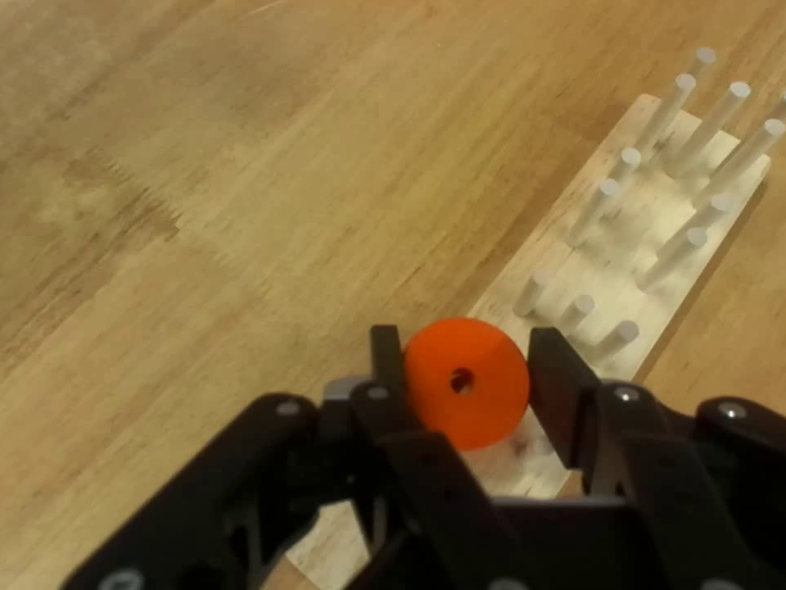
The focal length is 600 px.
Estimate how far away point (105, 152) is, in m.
0.248
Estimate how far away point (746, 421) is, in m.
0.114
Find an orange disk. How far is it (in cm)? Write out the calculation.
Pixel: (463, 359)
Endpoints: (458, 318), (477, 447)
Span in pixels = sqrt((477 - 458)**2 + (447 - 318)**2) = 130 px
True span ~ 3.6 cm
Distance = focal length * true span / span in pixels = 600 * 3.6 / 130 = 16.6 cm
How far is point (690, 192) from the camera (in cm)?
22.2
